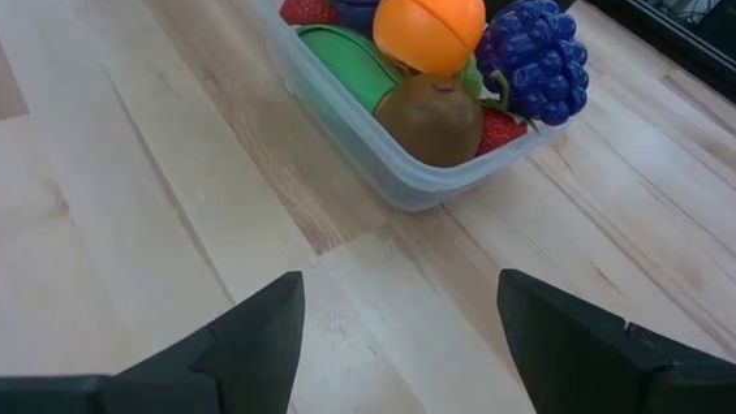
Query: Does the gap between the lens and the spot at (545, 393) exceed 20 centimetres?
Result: no
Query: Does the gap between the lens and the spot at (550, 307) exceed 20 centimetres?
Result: no
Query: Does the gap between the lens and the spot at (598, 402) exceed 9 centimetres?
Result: no
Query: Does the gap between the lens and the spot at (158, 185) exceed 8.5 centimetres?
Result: yes
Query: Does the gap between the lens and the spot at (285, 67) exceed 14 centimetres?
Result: yes
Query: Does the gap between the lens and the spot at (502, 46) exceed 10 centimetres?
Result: yes
